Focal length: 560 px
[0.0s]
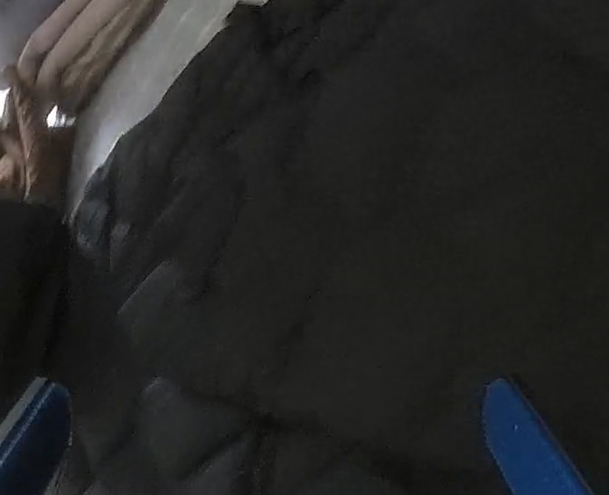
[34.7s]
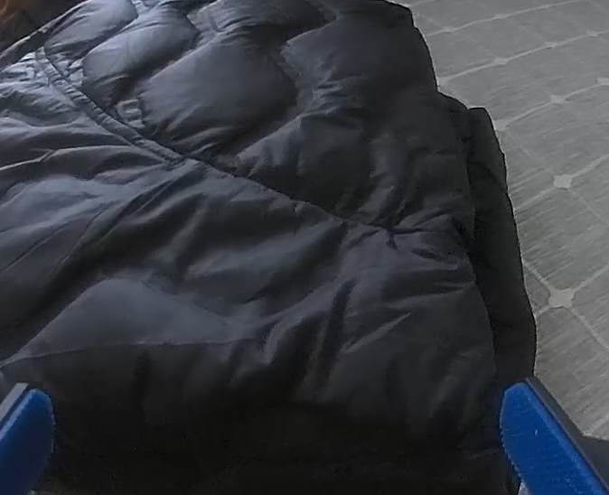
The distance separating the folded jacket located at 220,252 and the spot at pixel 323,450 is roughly 71 millimetres.
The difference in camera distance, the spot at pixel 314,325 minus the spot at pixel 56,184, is -49 millimetres.
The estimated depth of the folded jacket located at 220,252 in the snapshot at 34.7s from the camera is 178 millimetres.
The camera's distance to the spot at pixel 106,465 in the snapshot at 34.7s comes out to 163 millimetres.
